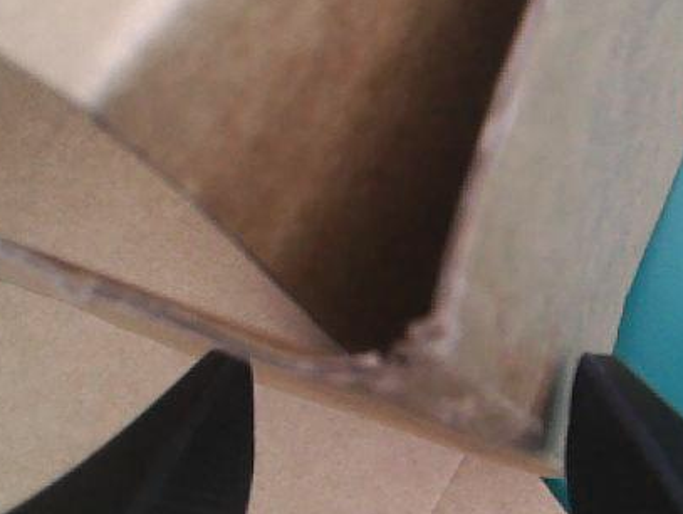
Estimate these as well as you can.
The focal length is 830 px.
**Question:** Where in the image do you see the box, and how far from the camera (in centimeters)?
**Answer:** x=52, y=383, 32.3 cm

